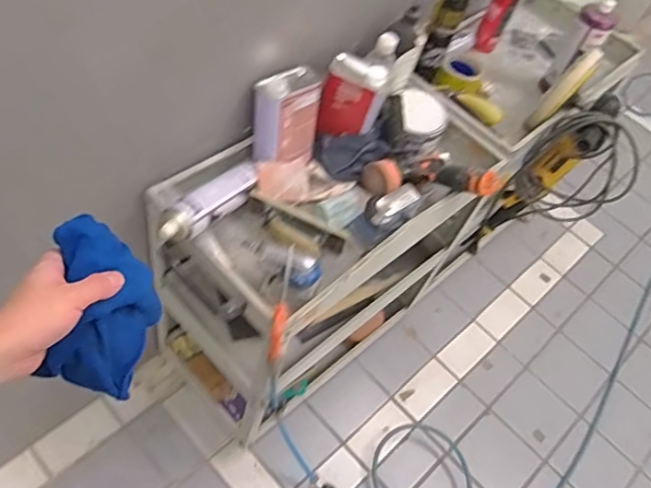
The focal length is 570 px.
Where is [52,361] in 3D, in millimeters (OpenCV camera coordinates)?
(-256, 110, 505)

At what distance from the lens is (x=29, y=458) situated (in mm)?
1350

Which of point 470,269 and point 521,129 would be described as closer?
point 521,129

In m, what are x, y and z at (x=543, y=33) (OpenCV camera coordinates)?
(0.587, -0.567, 1.652)

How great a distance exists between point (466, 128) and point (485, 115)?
4.02 inches

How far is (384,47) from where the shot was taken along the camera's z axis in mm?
1121

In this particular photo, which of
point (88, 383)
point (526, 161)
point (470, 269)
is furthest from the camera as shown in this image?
point (470, 269)

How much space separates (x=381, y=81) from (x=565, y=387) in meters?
1.185

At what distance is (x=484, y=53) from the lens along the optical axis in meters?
1.548

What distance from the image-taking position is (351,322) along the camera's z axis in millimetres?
1304

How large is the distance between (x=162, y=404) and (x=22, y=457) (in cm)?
37.0

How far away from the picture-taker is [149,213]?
1014 mm

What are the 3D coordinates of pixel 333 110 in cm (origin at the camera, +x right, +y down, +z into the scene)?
(1.2, -25.7, 113.9)

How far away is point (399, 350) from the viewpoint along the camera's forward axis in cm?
173.3

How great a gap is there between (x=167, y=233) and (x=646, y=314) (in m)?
1.765

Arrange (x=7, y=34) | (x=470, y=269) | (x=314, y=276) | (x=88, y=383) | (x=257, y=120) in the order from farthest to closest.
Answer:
(x=470, y=269)
(x=257, y=120)
(x=314, y=276)
(x=7, y=34)
(x=88, y=383)

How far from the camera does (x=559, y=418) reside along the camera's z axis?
5.570 feet

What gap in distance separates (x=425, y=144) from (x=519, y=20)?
0.673 metres

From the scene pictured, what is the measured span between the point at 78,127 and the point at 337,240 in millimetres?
472

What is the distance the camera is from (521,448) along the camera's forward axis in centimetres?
161.9

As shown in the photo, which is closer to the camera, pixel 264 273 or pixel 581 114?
pixel 264 273

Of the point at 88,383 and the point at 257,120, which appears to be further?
the point at 257,120

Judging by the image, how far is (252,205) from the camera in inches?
42.11
